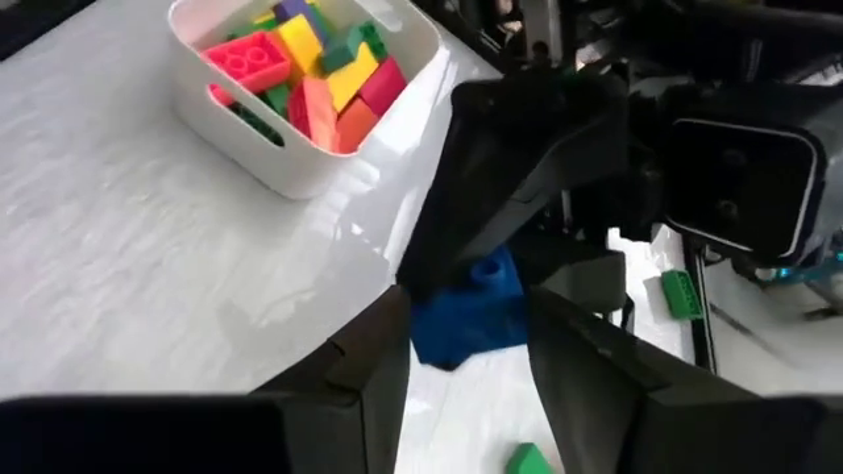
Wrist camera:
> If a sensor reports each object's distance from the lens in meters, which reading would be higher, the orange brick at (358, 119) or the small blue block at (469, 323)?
the orange brick
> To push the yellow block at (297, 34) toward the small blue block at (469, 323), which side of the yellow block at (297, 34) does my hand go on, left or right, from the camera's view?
left
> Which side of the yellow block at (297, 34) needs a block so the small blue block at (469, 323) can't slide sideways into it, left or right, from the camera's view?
right
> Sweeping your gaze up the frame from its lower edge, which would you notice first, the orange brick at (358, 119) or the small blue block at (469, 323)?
the small blue block
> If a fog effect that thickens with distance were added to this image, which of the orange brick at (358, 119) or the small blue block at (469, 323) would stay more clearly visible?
the small blue block
